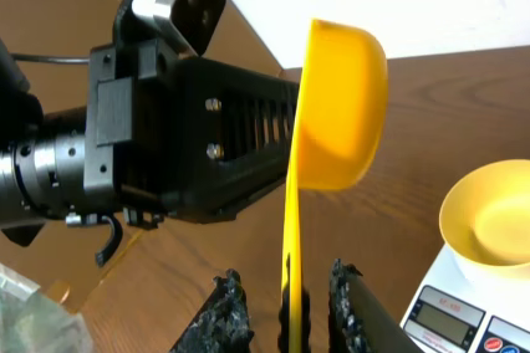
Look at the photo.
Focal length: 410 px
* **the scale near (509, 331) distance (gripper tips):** 35.0cm.
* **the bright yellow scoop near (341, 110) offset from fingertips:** Right by 2.0cm, up by 3.5cm and forward by 4.5cm.
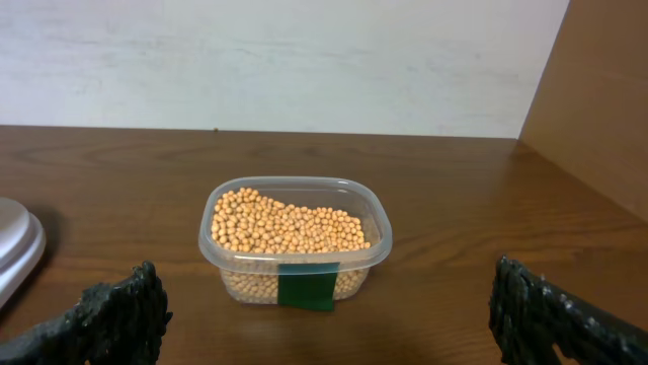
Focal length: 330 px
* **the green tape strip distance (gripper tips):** 18.1cm.
